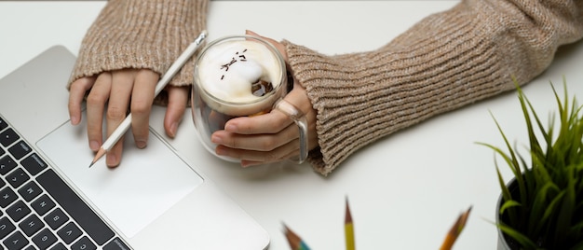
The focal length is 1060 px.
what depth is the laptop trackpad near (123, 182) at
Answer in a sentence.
From the lens, the laptop trackpad near (123, 182) is about 98.5 cm away.
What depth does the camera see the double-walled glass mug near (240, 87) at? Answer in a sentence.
Measured from the camera, the double-walled glass mug near (240, 87) is 92.3 cm away.
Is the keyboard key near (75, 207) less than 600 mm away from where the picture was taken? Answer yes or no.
No.
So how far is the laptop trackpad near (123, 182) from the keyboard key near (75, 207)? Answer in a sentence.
The laptop trackpad near (123, 182) and the keyboard key near (75, 207) are 5.1 cm apart.
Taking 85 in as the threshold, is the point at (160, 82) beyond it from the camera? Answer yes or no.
No.
